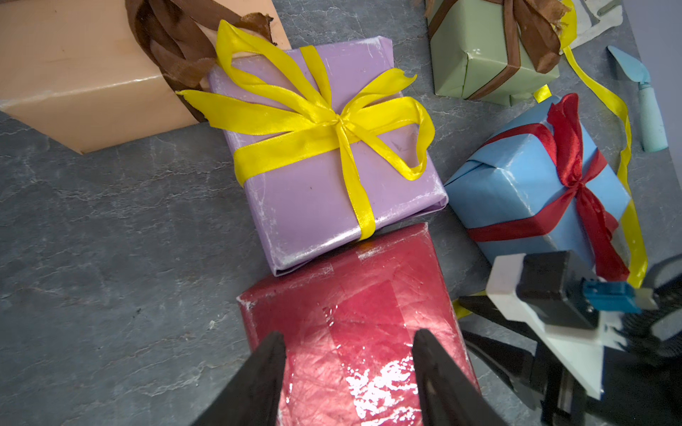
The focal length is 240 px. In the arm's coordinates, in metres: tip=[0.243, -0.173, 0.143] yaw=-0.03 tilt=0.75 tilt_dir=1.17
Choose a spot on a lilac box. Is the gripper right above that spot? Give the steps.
Lilac box: at (302, 210)
Going straight down, the gripper lands at: (316, 318)
Error right in the image: about -0.011 m
Error up in the image: about 0.061 m
Image right, in the arm's axes = (cos(yaw), sin(yaw)) = (cos(-0.03), sin(-0.03)) = (1.000, -0.030)
Image up, in the arm's axes = (-sin(yaw), cos(yaw)) = (0.030, 1.000)
Move = error right * image right + error up * image up = -0.011 * (1.000, -0.030) + 0.061 * (0.030, 1.000) = (-0.009, 0.061) m
Goal = tip + move = (0.243, -0.173) + (-0.009, 0.061) = (0.234, -0.112) m
Length of the move = sqrt((-0.009)^2 + 0.061^2) = 0.062 m
Lined up (within 0.02 m)? 0.062 >= 0.02, so no
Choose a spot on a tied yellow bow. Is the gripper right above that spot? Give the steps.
Tied yellow bow: at (318, 130)
Going straight down, the gripper lands at: (316, 318)
Error right in the image: about -0.003 m
Error up in the image: about 0.110 m
Image right, in the arm's axes = (cos(yaw), sin(yaw)) = (cos(-0.03), sin(-0.03)) = (1.000, -0.030)
Image up, in the arm's axes = (-sin(yaw), cos(yaw)) = (0.030, 1.000)
Move = error right * image right + error up * image up = -0.003 * (1.000, -0.030) + 0.110 * (0.030, 1.000) = (0.000, 0.110) m
Goal = tip + move = (0.243, -0.173) + (0.000, 0.110) = (0.243, -0.063) m
Length of the move = sqrt(0.000^2 + 0.110^2) = 0.110 m
Lined up (within 0.02 m)? 0.110 >= 0.02, so no
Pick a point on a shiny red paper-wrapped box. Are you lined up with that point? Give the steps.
Shiny red paper-wrapped box: at (349, 308)
Going straight down, the gripper lands at: (316, 318)
Error right in the image: about 0.021 m
Error up in the image: about 0.005 m
Image right, in the arm's axes = (cos(yaw), sin(yaw)) = (cos(-0.03), sin(-0.03)) = (1.000, -0.030)
Image up, in the arm's axes = (-sin(yaw), cos(yaw)) = (0.030, 1.000)
Move = error right * image right + error up * image up = 0.021 * (1.000, -0.030) + 0.005 * (0.030, 1.000) = (0.021, 0.004) m
Goal = tip + move = (0.243, -0.173) + (0.021, 0.004) = (0.264, -0.169) m
Length of the move = sqrt(0.021^2 + 0.004^2) = 0.021 m
Lined up (within 0.02 m)? 0.021 >= 0.02, so no
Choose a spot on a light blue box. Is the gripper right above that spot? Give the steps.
Light blue box: at (505, 184)
Going straight down, the gripper lands at: (316, 318)
Error right in the image: about 0.164 m
Error up in the image: about 0.093 m
Image right, in the arm's axes = (cos(yaw), sin(yaw)) = (cos(-0.03), sin(-0.03)) = (1.000, -0.030)
Image up, in the arm's axes = (-sin(yaw), cos(yaw)) = (0.030, 1.000)
Move = error right * image right + error up * image up = 0.164 * (1.000, -0.030) + 0.093 * (0.030, 1.000) = (0.167, 0.088) m
Goal = tip + move = (0.243, -0.173) + (0.167, 0.088) = (0.410, -0.085) m
Length of the move = sqrt(0.167^2 + 0.088^2) = 0.189 m
Lined up (within 0.02 m)? 0.189 >= 0.02, so no
